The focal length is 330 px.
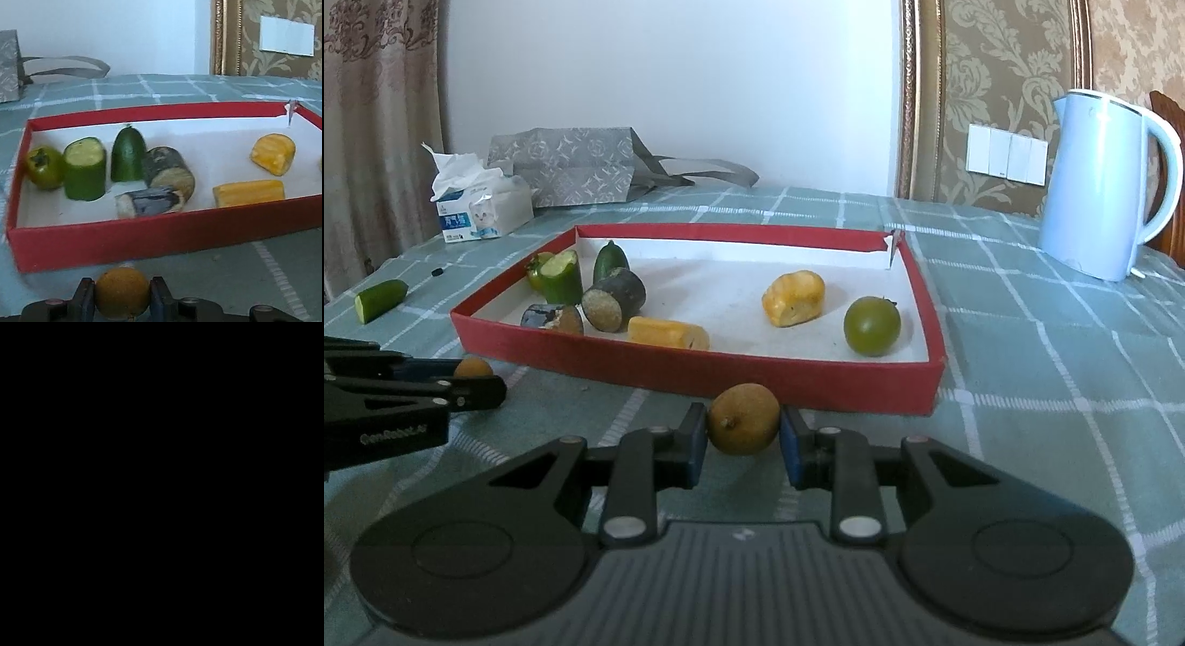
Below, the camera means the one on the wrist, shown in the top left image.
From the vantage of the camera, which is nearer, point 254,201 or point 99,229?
point 99,229

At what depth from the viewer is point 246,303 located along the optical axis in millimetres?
167

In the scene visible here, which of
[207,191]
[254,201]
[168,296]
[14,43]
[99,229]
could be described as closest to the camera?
[168,296]

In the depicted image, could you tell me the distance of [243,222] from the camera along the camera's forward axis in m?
0.197

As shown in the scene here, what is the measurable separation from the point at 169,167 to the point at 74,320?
14.7 centimetres

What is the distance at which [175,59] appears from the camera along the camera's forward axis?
84.3 cm

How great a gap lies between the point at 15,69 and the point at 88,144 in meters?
0.321

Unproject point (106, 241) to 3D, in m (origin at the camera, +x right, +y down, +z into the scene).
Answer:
(-0.030, 0.044, 0.177)

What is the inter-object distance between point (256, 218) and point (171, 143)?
164 millimetres

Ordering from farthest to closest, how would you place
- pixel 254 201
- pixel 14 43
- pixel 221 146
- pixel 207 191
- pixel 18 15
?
1. pixel 18 15
2. pixel 14 43
3. pixel 221 146
4. pixel 207 191
5. pixel 254 201

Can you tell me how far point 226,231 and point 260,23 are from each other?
0.713 meters

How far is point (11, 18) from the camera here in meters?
0.692

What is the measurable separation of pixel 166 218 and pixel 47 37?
704 mm

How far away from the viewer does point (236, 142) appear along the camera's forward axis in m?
0.357

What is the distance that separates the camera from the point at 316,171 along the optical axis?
311 millimetres

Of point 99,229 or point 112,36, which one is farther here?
point 112,36

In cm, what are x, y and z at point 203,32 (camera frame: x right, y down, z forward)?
(10.8, -31.8, 77.9)

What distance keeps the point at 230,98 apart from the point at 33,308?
1.636 feet

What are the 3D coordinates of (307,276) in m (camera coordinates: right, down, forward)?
(0.093, 0.069, 0.186)

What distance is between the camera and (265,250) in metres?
0.207

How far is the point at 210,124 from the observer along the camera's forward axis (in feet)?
1.243

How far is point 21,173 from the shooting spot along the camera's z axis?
0.776 feet

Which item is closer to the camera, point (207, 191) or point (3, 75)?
point (207, 191)
